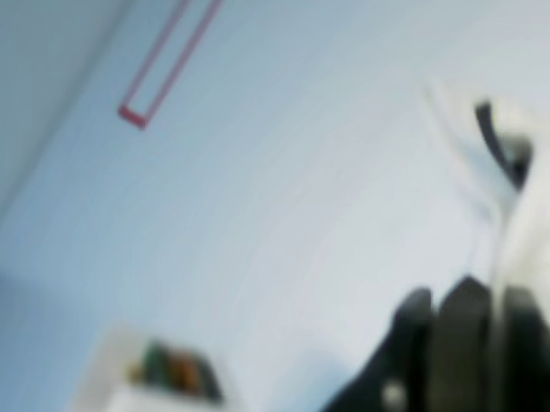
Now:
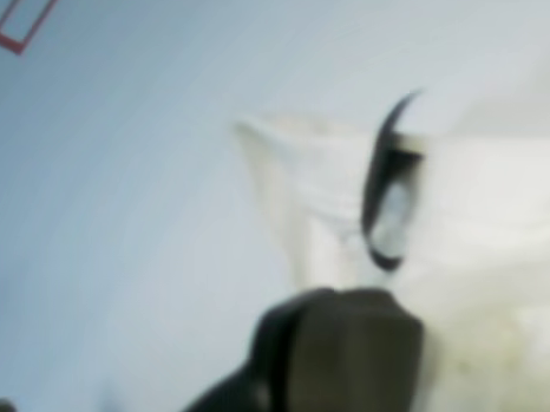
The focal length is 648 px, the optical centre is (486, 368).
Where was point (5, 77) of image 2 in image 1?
[131, 144]
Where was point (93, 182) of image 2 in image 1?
[202, 248]
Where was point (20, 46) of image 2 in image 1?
[145, 120]
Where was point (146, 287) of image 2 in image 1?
[247, 352]
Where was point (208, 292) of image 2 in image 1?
[303, 359]
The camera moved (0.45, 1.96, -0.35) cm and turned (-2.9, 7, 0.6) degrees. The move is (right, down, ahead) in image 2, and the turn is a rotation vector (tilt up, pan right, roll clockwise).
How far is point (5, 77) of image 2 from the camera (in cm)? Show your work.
In image 1: (131, 144)
Lens distortion: too large to triangulate
Estimated depth ≈ 56.3 cm
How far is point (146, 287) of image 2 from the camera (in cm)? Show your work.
In image 1: (247, 352)
Lens distortion: small
Corrected for the turn = (247, 352) rotated by (2.9, -7, -0.6) degrees = (151, 320)
Disparity in y = 320 - 287 = 33 px
Pixels from centre = 320 - 368 = -48 px
Depth = (focal length × move down - pixels from centre × move ahead) / disparity = (648 × 1.96 - (-48) × (-0.35)) / 33 = (1270.08 - 16.8) / 33 = 1253.28 / 33 = 38.0 cm
